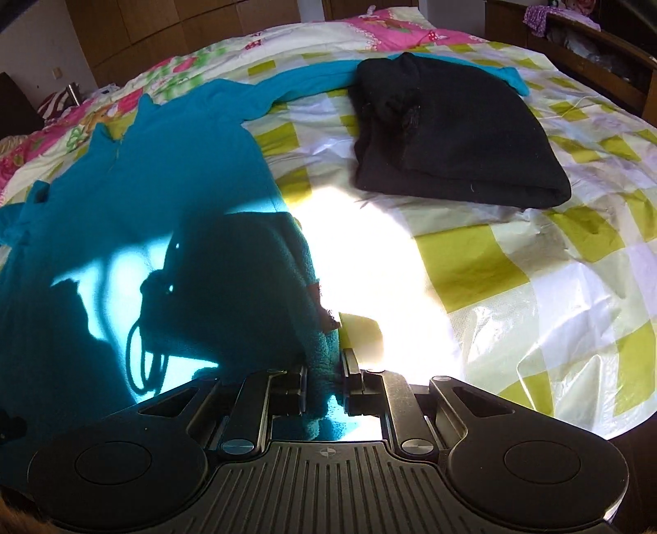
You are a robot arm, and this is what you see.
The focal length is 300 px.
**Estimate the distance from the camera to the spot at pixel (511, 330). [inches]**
That's 5.8 inches.

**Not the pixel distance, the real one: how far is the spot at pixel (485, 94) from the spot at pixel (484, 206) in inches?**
Roughly 5.4 inches.

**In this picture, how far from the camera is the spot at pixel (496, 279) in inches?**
About 6.2 inches.

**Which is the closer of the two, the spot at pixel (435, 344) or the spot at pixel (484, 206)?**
Should be the spot at pixel (435, 344).

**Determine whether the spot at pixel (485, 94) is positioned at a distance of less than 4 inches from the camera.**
no

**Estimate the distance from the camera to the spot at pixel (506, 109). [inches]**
Looks like 8.5 inches.

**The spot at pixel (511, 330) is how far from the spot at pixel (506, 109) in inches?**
Looks like 8.2 inches.

